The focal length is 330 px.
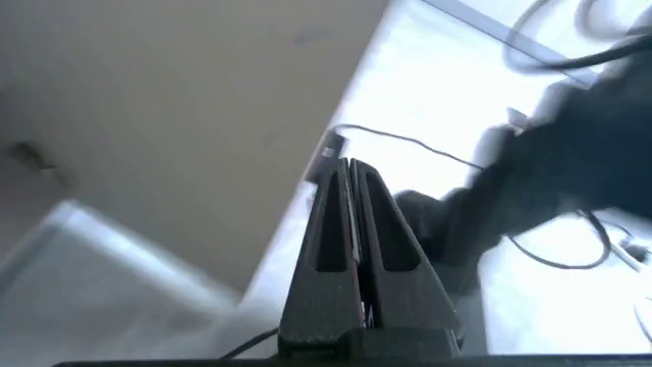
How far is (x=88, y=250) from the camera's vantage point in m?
0.672

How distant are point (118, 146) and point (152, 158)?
4.6 cm

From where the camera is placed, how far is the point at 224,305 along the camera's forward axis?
74.4cm

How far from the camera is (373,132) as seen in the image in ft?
3.746

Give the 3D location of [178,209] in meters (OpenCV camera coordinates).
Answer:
(-0.248, 0.037, 0.559)

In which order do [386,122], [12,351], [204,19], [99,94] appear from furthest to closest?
[386,122] > [12,351] > [99,94] > [204,19]

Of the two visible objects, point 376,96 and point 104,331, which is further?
point 376,96

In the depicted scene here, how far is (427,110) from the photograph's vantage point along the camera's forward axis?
1.304m

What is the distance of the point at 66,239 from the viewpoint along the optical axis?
26.15 inches

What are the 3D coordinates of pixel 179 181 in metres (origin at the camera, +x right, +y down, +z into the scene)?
(-0.222, -0.008, 0.503)

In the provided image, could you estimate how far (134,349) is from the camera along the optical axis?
0.625 meters

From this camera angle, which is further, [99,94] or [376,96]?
[376,96]

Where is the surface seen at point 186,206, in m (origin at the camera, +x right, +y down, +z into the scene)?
(-0.228, 0.031, 0.544)

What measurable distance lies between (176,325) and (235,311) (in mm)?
123

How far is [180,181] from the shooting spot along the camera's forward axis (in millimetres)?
502

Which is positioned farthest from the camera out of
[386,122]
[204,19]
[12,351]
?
[386,122]

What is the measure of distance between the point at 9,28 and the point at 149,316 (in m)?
0.538

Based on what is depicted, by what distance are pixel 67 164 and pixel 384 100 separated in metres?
1.013

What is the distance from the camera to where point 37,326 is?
1.908 feet

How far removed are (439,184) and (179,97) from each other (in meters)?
0.926

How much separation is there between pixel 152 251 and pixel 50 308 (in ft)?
0.632

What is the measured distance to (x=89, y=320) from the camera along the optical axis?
61.7 centimetres
